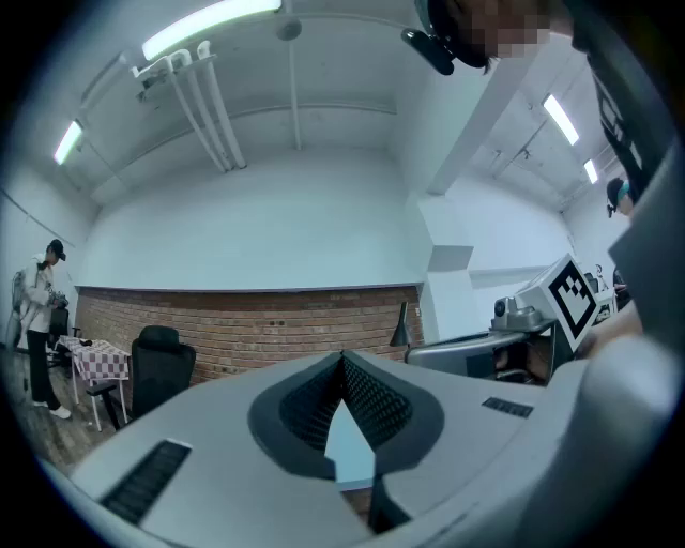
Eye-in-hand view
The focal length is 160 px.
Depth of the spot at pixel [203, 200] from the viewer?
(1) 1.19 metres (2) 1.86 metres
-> 1
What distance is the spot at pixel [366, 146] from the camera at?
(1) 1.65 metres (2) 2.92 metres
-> 1
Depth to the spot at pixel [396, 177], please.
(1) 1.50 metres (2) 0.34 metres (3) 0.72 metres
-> 1
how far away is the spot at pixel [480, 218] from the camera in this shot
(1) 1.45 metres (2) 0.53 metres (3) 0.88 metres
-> 1
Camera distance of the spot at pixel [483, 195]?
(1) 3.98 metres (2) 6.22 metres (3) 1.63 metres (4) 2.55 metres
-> 3
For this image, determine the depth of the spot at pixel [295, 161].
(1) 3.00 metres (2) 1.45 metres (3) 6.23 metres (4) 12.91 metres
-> 2
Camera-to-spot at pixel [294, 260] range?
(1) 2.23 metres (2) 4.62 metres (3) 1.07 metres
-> 3
